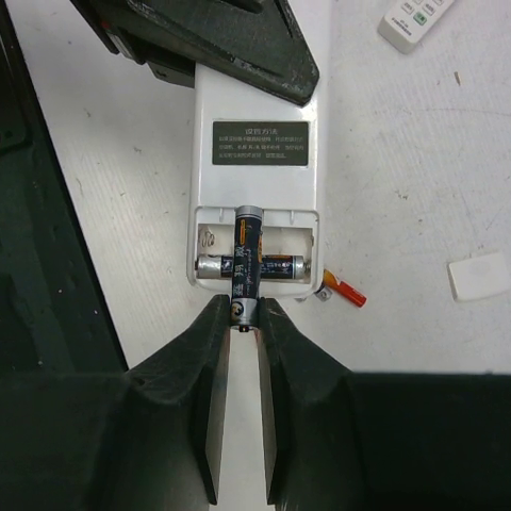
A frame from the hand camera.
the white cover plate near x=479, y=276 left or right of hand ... Right.
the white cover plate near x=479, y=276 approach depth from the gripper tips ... 0.13 meters.
